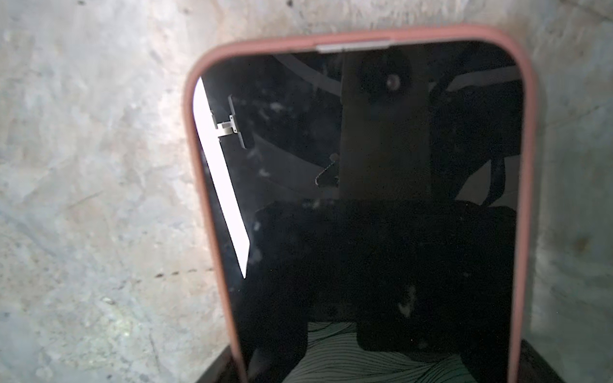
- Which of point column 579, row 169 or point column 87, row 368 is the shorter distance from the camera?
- point column 579, row 169
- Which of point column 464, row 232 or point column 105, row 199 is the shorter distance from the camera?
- point column 464, row 232
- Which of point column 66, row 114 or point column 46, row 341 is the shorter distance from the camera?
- point column 66, row 114
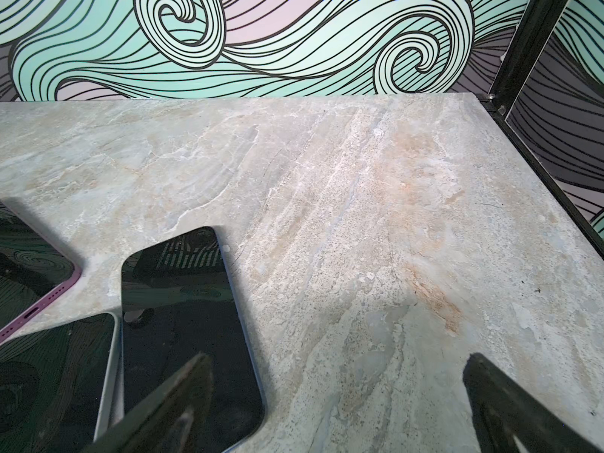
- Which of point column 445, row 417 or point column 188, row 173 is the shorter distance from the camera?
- point column 445, row 417
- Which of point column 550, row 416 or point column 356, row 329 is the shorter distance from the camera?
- point column 550, row 416
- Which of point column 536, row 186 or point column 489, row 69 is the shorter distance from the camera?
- point column 536, row 186
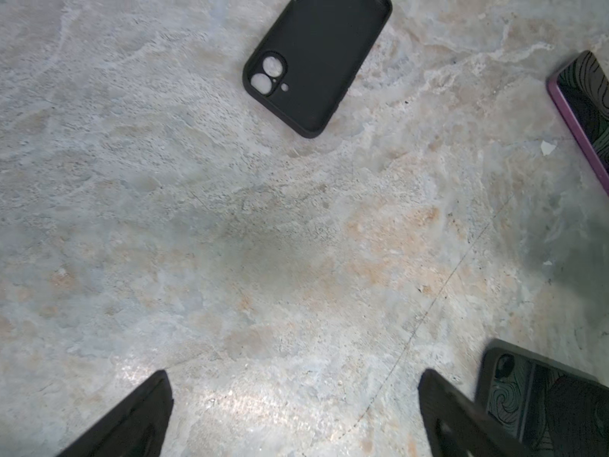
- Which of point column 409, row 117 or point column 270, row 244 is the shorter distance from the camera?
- point column 270, row 244
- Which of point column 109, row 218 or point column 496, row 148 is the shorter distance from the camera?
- point column 109, row 218
